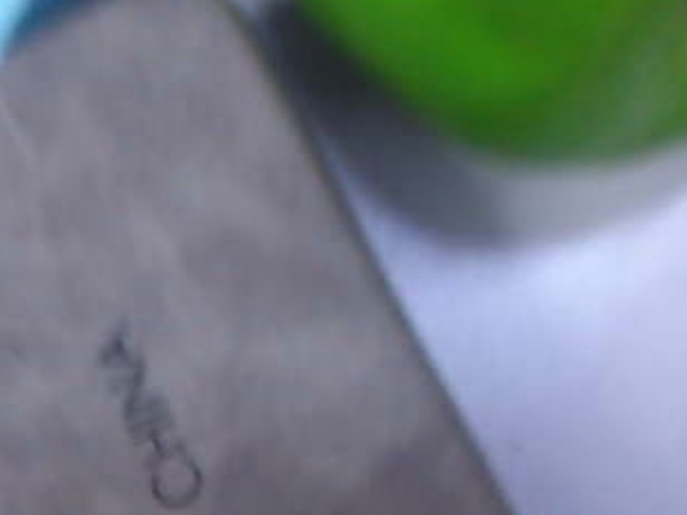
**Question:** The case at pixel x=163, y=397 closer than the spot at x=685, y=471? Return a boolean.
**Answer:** true

